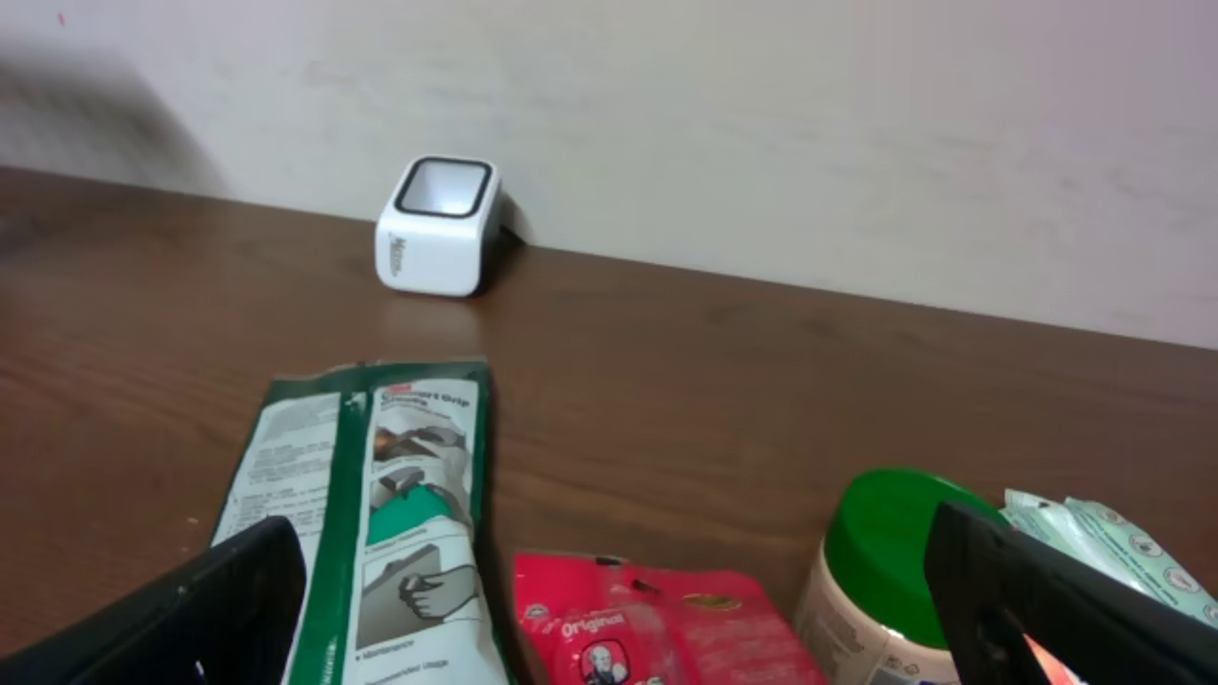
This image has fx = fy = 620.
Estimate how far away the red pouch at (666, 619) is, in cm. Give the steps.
Real size ≈ 10.3 cm
Opposite edges: (518, 619), (781, 619)
Size in the image = 781 - 518 = 263 px
Depth = focal length * real size / size in the image = 620 * 10.3 / 263 = 24.3 cm
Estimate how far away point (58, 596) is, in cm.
26.2
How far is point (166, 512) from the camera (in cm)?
30.4
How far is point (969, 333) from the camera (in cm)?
54.7
